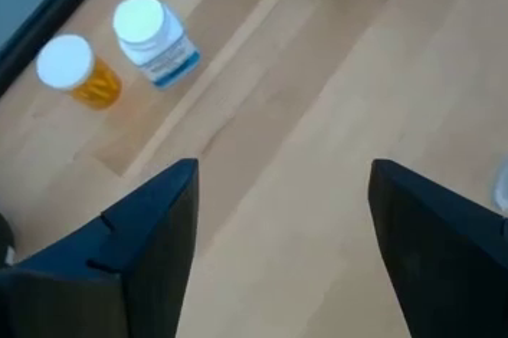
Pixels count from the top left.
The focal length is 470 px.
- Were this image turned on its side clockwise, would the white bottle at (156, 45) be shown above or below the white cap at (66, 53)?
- Below.
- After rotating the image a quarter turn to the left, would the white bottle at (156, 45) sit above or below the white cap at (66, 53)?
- Above.
